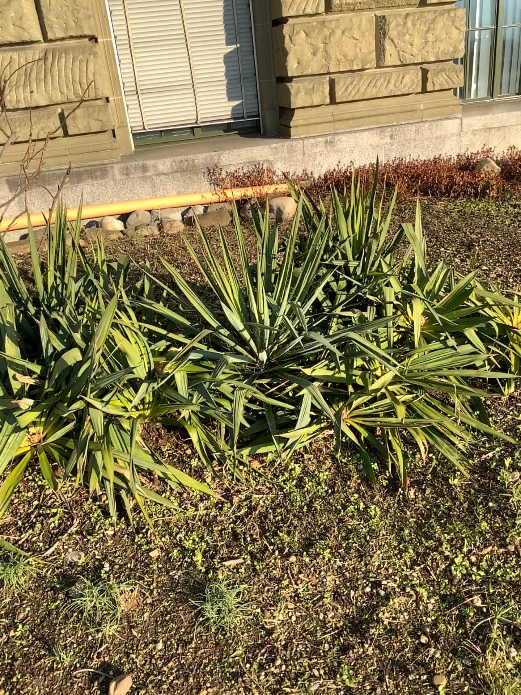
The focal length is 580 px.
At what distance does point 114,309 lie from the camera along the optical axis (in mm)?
2070

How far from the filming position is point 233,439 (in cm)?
219

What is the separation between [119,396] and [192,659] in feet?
2.90

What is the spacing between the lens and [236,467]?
213cm

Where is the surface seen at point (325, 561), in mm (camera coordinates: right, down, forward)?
(203, 680, 1764)

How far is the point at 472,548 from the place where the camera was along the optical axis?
1.79m

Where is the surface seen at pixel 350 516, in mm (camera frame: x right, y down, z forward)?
(305, 590, 1932)

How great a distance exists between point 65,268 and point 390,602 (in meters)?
1.62

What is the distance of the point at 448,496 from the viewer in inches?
77.8

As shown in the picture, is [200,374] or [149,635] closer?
[149,635]

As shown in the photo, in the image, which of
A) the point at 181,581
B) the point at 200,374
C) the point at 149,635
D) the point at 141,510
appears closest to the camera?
the point at 149,635

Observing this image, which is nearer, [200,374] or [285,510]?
[285,510]

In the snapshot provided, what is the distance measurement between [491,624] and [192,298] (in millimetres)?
1361

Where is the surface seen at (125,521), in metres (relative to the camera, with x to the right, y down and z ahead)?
(-0.45, 0.60, 1.91)

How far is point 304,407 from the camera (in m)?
2.10

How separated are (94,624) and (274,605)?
19.5 inches

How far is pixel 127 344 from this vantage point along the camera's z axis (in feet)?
6.69

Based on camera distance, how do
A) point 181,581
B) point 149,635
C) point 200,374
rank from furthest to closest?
1. point 200,374
2. point 181,581
3. point 149,635

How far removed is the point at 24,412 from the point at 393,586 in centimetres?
133

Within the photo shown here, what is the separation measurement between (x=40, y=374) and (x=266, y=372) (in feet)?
2.82

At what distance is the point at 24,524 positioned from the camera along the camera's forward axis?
1887 mm

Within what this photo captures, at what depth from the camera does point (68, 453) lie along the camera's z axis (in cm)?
205
